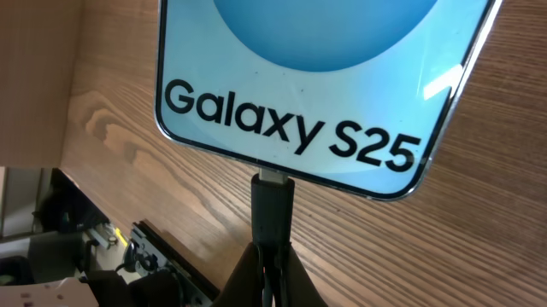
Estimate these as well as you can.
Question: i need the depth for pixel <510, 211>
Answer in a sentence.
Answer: The distance from the camera to pixel <510, 211> is 22cm.

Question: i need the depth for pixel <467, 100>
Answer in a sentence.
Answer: The distance from the camera to pixel <467, 100> is 24cm.

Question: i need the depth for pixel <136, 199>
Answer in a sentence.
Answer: The distance from the camera to pixel <136, 199> is 52cm.

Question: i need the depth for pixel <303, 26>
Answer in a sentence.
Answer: The distance from the camera to pixel <303, 26> is 6cm.

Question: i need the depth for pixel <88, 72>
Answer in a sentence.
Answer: The distance from the camera to pixel <88, 72> is 63cm.

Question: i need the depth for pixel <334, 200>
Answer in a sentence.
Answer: The distance from the camera to pixel <334, 200> is 30cm.

